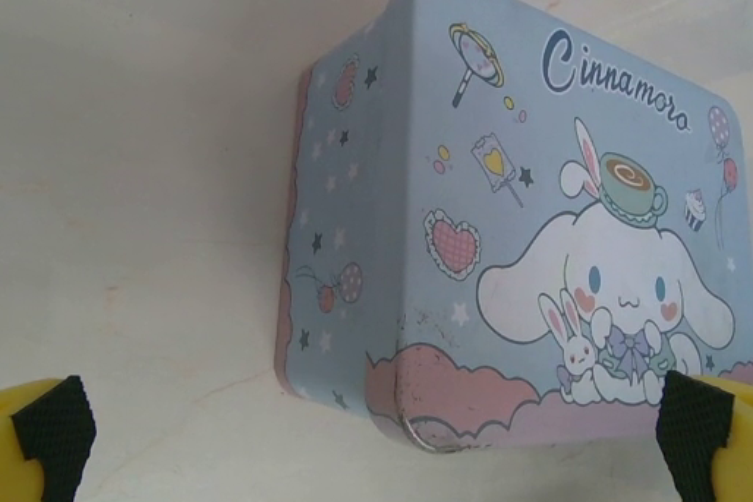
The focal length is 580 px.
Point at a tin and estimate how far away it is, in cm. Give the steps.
Pixel: (551, 208)
Opposite edges: (512, 443), (544, 14)
Apparent span = √((544 - 512)² + (443 - 14)²) = 430 px
Actual span ≈ 12.6 cm
Distance = focal length × actual span / apparent span = 580 × 12.6 / 430 = 17.0 cm
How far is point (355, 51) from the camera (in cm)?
18.1
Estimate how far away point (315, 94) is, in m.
0.20
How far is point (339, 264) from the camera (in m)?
0.17
